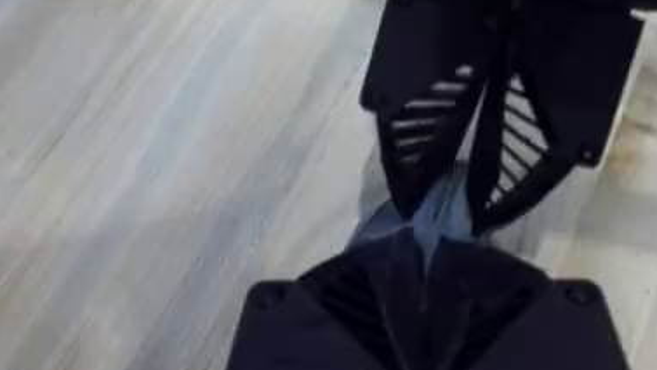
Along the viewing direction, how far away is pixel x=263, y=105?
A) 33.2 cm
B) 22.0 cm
A
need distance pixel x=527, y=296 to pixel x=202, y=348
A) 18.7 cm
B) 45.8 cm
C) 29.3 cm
A
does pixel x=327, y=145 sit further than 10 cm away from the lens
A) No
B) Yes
B
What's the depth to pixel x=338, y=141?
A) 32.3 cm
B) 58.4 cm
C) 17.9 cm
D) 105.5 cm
A
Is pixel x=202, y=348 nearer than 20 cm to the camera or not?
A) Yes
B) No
B
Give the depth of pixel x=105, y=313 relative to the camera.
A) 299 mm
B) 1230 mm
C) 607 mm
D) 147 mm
A
